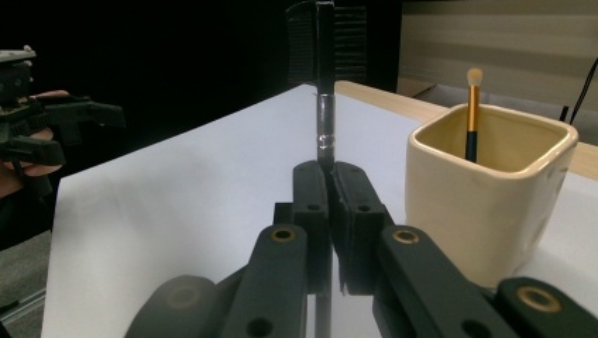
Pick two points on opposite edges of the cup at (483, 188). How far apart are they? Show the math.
Actual size ≈ 10.7 cm
Edges: (406, 159), (551, 215)
Apparent size = √((551 - 406)² + (215 - 159)²) = 155 px
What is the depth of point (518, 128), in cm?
22.2
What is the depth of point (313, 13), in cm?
8.4
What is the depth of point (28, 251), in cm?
137.4
